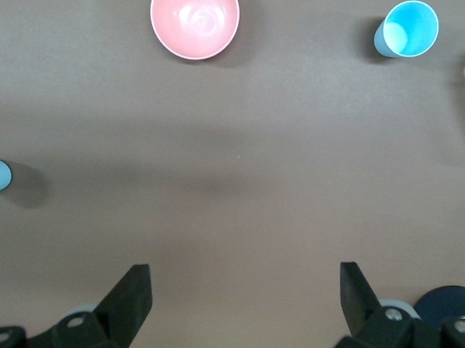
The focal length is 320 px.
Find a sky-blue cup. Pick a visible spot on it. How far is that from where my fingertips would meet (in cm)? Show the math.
Where the fingertips would meet: at (247, 267), depth ≈ 16.4 cm
Sky-blue cup: at (408, 32), depth ≈ 50.9 cm
Forward = object depth − fingertip depth = 50.9 − 16.4 = 34.5 cm
Right of the fingertips ≈ 23.3 cm
Down from the fingertips ≈ -24.6 cm
Total distance = √(forward² + right² + down²) = √(34.5² + 23.3² + (-24.6)²) = 48.4 cm
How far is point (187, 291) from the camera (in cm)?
60.7
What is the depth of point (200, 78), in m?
0.54
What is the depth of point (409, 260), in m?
0.58
